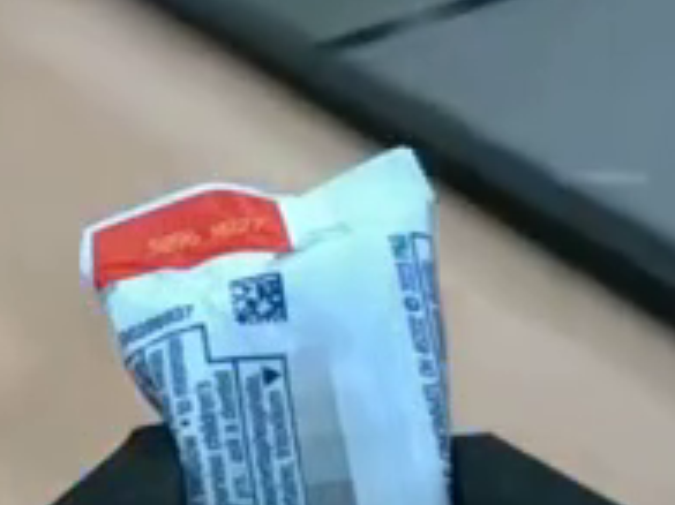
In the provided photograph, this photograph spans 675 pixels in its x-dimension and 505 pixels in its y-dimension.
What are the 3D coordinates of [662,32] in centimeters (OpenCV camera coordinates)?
(72.6, -49.9, 267.5)

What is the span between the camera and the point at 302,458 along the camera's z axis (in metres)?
0.096

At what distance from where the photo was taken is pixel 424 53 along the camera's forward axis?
254.0 cm

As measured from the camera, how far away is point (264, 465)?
3.78 inches

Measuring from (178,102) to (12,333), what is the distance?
161 mm

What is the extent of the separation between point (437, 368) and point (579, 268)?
0.294 metres

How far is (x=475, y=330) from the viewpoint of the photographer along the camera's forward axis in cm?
36.0

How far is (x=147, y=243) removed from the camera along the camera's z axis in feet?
0.339

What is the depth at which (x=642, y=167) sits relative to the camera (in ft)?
7.197

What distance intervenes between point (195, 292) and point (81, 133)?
0.364 meters

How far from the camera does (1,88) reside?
0.473 m

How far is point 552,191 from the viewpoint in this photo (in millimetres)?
398

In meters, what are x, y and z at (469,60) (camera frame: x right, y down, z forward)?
(0.275, -0.419, 2.518)

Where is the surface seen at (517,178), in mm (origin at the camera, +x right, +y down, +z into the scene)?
(61, -26, 406)

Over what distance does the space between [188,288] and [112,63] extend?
0.418m

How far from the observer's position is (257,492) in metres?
0.096
